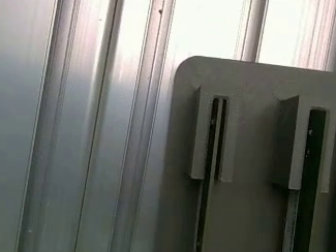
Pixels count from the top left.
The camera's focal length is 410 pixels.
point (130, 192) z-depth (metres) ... 0.175
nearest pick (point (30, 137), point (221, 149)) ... point (221, 149)
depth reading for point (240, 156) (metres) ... 0.169
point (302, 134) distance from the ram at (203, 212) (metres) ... 0.046
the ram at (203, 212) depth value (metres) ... 0.152
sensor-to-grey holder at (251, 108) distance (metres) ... 0.170
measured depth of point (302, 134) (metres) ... 0.147
